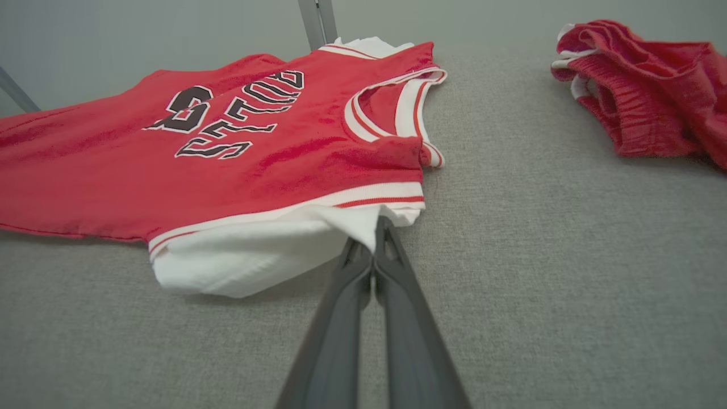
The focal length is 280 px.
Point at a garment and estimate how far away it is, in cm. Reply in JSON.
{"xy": [657, 98], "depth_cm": 15.1}
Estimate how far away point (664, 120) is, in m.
0.15
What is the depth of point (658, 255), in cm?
13.8
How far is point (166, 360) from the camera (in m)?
0.14
